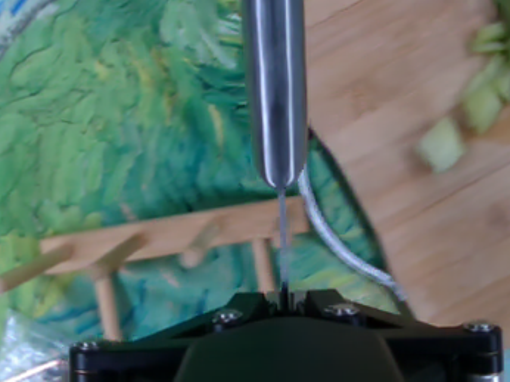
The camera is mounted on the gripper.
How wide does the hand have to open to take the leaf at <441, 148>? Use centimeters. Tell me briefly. Measured across, the leaf at <441, 148> comes to 2.6 cm.
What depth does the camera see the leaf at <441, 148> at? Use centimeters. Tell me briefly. The leaf at <441, 148> lies at roughly 37.9 cm from the camera.
